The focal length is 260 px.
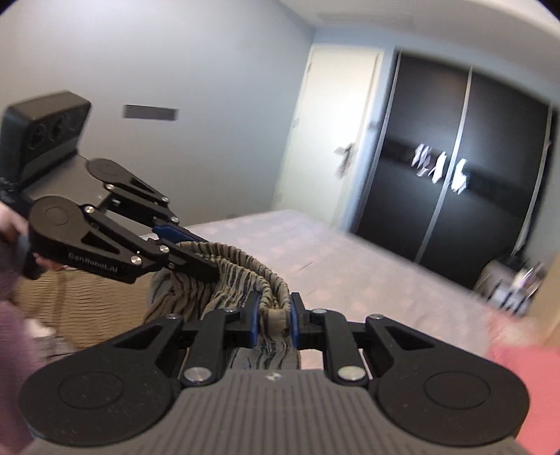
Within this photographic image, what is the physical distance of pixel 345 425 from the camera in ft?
0.126

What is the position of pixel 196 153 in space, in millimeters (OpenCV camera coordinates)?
(-652, -677, 2024)

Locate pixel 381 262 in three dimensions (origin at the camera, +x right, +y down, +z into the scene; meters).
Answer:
(0.602, 0.152, 1.425)

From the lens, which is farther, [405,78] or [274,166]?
[274,166]

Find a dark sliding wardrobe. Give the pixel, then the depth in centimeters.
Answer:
(455, 168), 189.0 centimeters

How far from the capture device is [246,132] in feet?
7.601

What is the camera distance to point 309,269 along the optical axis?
1.169m

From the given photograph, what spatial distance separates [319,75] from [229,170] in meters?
1.452

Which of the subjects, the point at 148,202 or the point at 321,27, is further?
the point at 321,27

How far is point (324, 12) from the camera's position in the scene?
1.848 metres

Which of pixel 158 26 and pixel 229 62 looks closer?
pixel 158 26

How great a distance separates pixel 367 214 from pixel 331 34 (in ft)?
6.712

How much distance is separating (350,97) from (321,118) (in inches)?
15.68

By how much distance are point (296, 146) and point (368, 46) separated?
4.586 ft

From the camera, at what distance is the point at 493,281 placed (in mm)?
1312

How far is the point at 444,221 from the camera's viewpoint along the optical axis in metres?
2.036

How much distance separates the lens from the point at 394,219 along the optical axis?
234.3 cm

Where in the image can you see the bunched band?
(245, 266)

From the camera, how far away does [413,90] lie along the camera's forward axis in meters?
1.959
